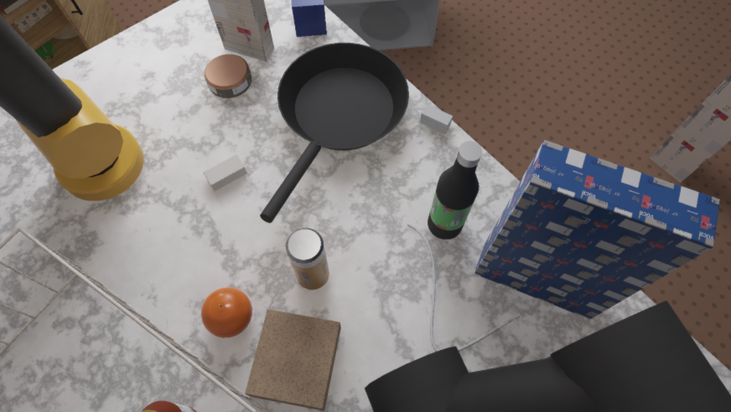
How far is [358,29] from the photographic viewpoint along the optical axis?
7.438 ft

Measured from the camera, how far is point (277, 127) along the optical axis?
0.95 metres

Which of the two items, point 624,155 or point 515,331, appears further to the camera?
point 624,155

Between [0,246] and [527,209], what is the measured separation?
26.40 inches

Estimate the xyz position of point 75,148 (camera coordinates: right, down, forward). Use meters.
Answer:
(-0.435, -0.086, 0.767)

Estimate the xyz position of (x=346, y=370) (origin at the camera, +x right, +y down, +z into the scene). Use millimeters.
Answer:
(-28, 245, 762)

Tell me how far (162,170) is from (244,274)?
10.03 inches

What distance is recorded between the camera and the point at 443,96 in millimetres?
2118

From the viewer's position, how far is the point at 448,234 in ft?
2.73

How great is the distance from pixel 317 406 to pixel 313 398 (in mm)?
12

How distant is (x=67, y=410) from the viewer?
2.416 ft

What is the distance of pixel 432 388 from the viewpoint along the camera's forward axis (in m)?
0.49

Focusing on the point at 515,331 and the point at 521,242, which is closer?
the point at 521,242

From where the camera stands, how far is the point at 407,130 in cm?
94.8

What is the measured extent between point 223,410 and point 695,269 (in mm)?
1728

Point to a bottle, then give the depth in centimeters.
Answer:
(455, 193), 71.7 centimeters

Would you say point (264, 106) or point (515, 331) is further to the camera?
point (264, 106)

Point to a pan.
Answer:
[338,104]

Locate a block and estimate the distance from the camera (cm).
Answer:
[436, 119], 92.3 cm

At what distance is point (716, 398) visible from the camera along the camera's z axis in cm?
38.2
